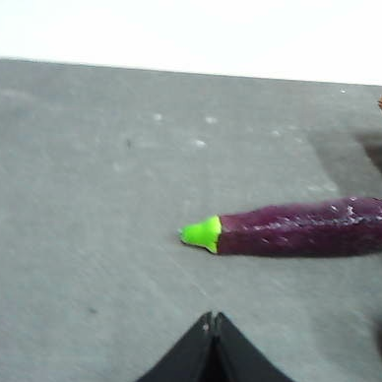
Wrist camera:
Operator: Looking at this frame, should the TCP go left to align with the eggplant at (310, 227)? Answer yes or no.
Robot: no
Operator: How far forward is the eggplant at (310, 227), measured from the fingertips along where the gripper points (millimeters)?
Robot: About 191 millimetres.
